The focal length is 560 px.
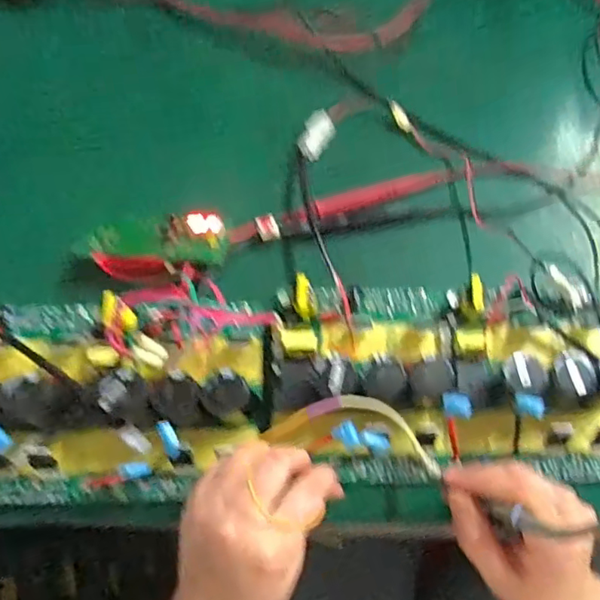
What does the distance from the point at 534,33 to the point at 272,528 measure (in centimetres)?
44.9

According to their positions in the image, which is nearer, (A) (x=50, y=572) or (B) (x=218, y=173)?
(B) (x=218, y=173)

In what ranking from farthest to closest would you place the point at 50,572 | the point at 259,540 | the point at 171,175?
the point at 50,572
the point at 171,175
the point at 259,540

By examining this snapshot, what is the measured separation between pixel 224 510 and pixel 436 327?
19.6 centimetres

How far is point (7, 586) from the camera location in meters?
0.575

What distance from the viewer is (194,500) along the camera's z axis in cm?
33.3

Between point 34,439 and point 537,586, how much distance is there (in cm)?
33.6

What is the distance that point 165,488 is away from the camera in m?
0.390

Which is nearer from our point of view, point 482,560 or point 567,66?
point 482,560

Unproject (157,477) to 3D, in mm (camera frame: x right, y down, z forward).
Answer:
(-95, 122, 391)

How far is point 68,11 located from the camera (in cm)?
53.6

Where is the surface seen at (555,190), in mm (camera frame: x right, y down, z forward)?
(206, -88, 439)

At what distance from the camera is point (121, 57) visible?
51.8cm

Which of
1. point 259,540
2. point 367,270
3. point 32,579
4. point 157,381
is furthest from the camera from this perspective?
point 32,579

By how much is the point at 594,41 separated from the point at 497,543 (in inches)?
16.23

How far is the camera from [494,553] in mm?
311

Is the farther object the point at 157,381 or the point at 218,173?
the point at 218,173

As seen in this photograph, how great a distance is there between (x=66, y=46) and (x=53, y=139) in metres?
0.086

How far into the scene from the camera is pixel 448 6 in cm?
51.0

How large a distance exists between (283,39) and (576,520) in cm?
42.5

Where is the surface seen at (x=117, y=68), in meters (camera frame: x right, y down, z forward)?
(-0.152, -0.196, 0.517)

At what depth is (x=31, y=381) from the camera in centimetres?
37.7

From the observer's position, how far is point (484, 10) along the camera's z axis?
500 millimetres
